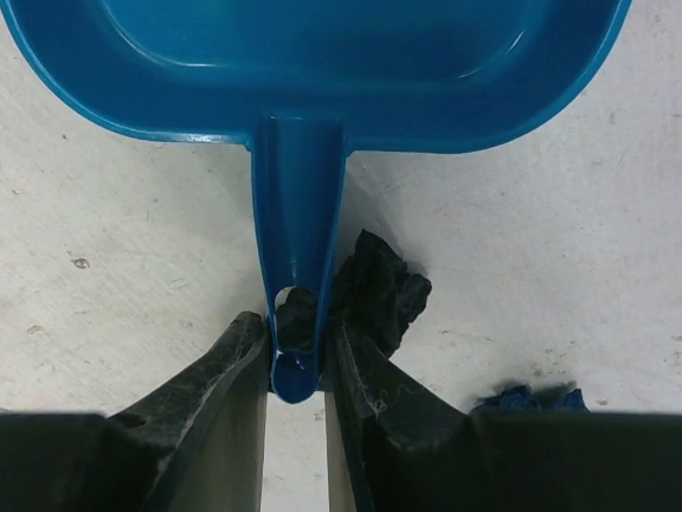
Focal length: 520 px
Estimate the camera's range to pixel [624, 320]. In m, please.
roughly 0.196 metres
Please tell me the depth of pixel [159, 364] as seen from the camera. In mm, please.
roughly 201 millimetres
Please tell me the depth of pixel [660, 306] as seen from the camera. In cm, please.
roughly 19.2 centimetres
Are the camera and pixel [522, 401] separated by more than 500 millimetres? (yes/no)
no
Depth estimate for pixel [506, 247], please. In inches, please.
roughly 6.7 inches
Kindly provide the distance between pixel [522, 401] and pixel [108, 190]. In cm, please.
roughly 17.4 centimetres
